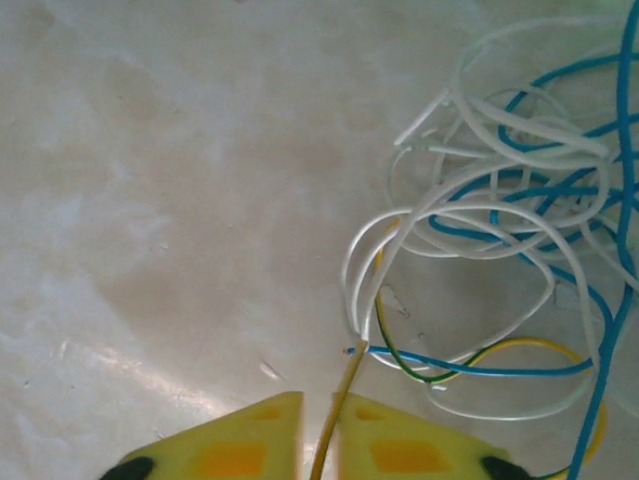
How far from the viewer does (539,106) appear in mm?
126

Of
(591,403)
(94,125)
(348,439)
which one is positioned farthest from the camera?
(94,125)

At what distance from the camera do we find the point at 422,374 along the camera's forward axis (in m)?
0.127

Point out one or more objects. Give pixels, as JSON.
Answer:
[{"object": "single yellow-orange strand", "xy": [346, 378]}]

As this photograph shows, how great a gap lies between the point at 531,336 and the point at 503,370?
0.013 m

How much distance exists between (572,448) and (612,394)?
0.064 feet

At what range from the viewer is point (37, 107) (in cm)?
14.2

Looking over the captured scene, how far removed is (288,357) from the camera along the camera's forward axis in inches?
5.16

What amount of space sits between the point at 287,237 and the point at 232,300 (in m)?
0.026

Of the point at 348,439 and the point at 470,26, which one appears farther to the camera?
the point at 470,26

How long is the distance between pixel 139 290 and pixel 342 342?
67 millimetres

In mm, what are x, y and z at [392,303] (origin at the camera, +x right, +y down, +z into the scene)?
(22, 19, 129)

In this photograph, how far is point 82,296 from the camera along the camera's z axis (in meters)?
0.138

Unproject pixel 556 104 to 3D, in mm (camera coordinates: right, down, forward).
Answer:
(69, -40, 126)

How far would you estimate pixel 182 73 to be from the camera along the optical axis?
0.137m

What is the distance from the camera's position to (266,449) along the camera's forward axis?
6.7cm

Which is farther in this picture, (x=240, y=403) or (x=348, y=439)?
(x=240, y=403)

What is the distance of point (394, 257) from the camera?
129 mm
